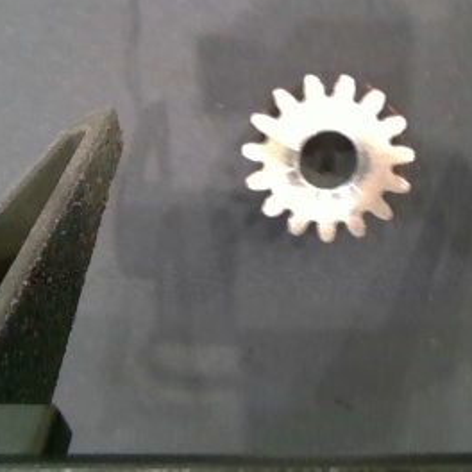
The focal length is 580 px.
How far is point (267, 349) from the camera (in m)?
0.178
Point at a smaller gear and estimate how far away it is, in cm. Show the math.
Pixel: (326, 156)
Edges: (315, 78), (339, 222)
Size in the image = √((339 - 315)² + (222 - 78)²) = 146 px
True size ≈ 3.7 cm
Distance from the camera = focal length × true size / size in the image = 580 × 3.7 / 146 = 14.7 cm
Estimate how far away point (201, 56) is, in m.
0.162
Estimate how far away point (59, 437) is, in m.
0.063
